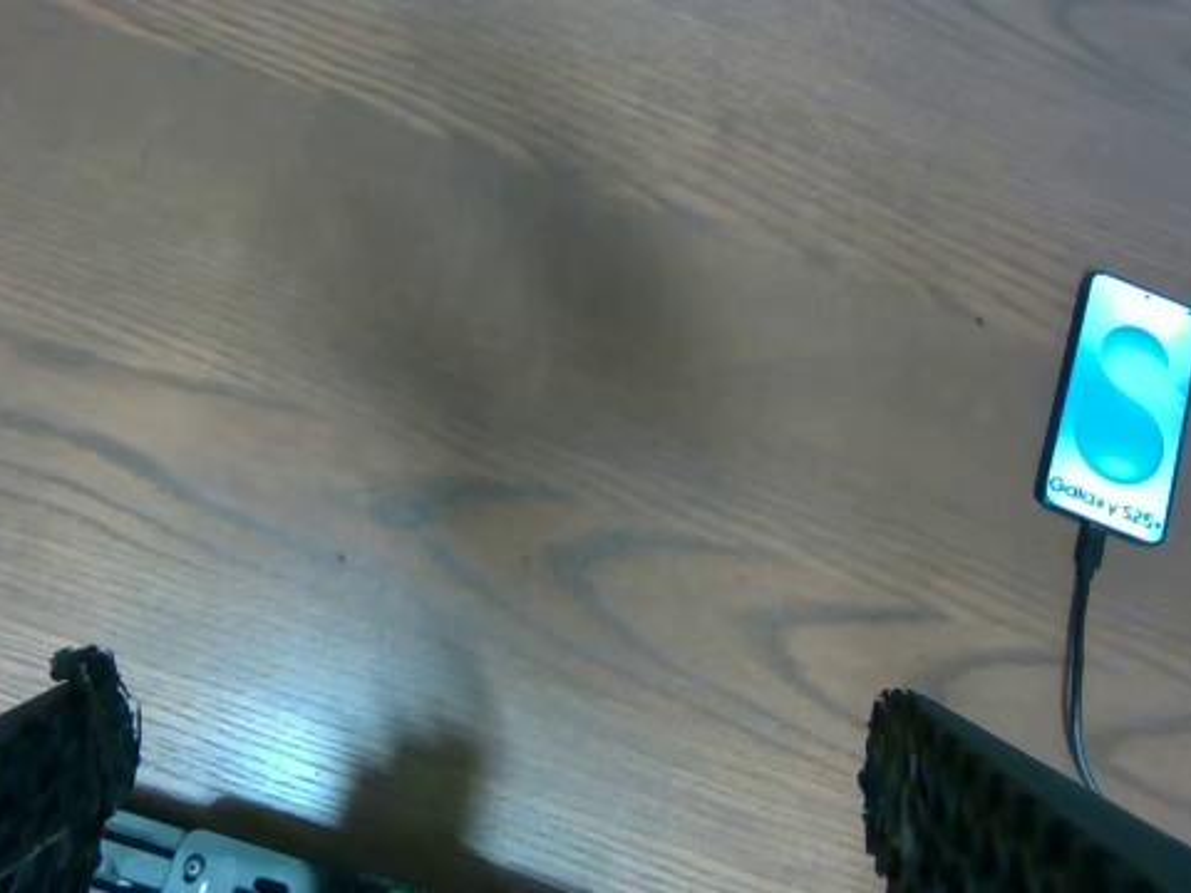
Input: Depth to the phone, please.
Output: 47.7cm
Input: For a two-finger grasp, how wide is the phone?
Output: 7.7cm
